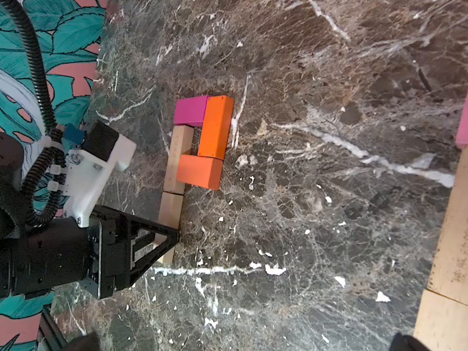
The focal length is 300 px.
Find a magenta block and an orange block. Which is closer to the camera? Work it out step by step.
Magenta block: pixel (190, 108), depth: about 34.3 cm
Orange block: pixel (219, 104), depth: about 30.7 cm
Compare the depths: 30.7 < 34.3
Closer to the camera: orange block
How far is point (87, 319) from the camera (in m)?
0.49
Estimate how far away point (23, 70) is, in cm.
60.2
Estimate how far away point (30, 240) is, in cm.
23.9
